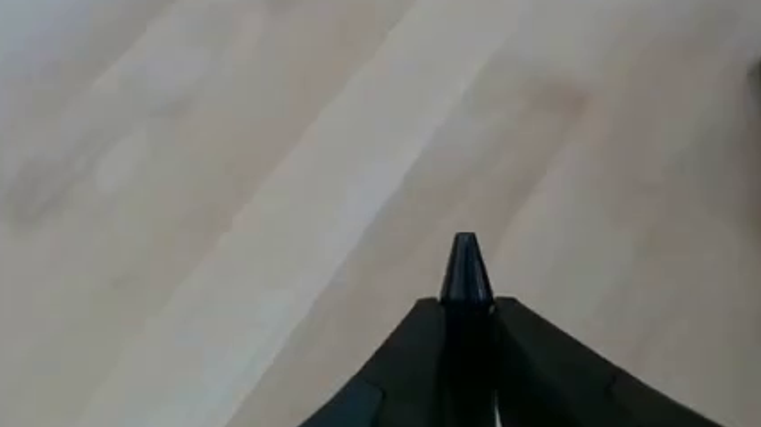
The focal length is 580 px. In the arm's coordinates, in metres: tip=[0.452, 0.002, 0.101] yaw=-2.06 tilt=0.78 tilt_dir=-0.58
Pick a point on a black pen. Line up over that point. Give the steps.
Black pen: at (467, 274)
Going straight down, the gripper lands at: (462, 316)
Error right in the picture ≈ 0.000 m
Error up in the picture ≈ 0.006 m
Picture right, in the arm's axes = (cos(yaw), sin(yaw)) = (cos(-2.06), sin(-2.06)) = (-0.470, -0.883)
Picture up, in the arm's axes = (-sin(yaw), cos(yaw)) = (0.883, -0.470)
Move = error right × picture right + error up × picture up = 0.000 × (-0.470, -0.883) + 0.006 × (0.883, -0.470) = (0.005, -0.003) m
Goal = tip + move = (0.452, 0.002) + (0.005, -0.003) = (0.457, -0.001) m
Length of the move = √(0.005² + (-0.003)²) = 0.006 m
Lined up to begin with (within 0.02 m)? 0.006 < 0.02, so yes
